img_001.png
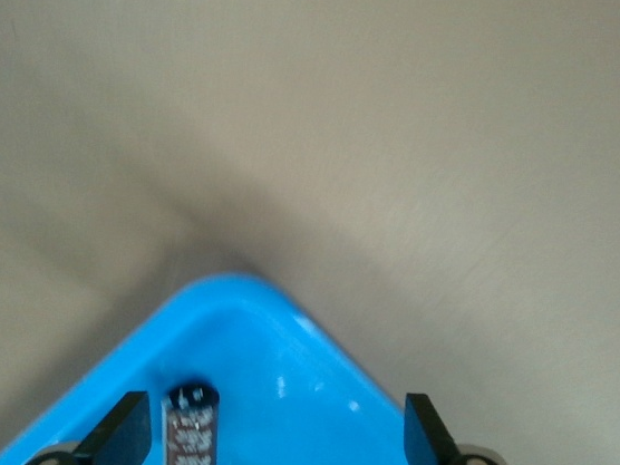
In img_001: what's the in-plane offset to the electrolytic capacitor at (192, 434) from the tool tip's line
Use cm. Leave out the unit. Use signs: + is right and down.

(-4.6, 3.2)

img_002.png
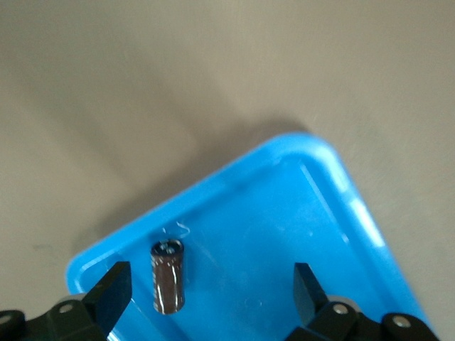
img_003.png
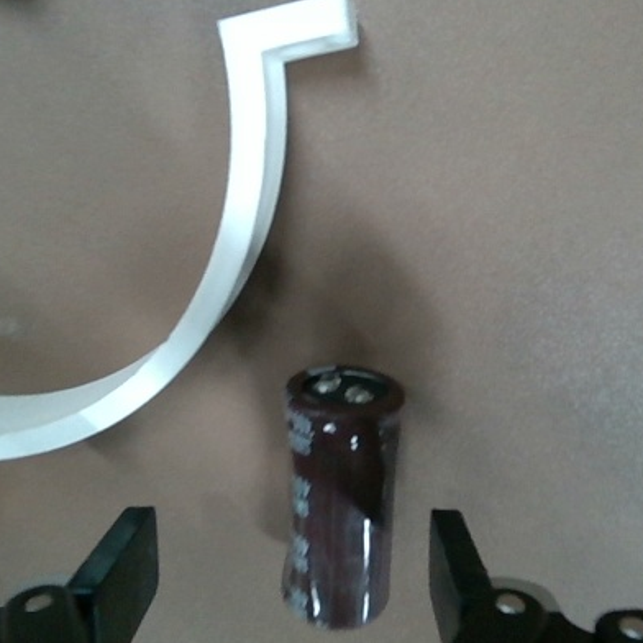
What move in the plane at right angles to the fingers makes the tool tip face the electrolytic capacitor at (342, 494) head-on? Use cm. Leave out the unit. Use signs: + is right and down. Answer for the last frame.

(1.3, -2.2)

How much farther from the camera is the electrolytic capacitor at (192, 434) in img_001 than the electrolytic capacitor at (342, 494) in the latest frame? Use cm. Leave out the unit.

6.7

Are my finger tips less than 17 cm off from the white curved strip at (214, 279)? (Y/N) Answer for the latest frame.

Y

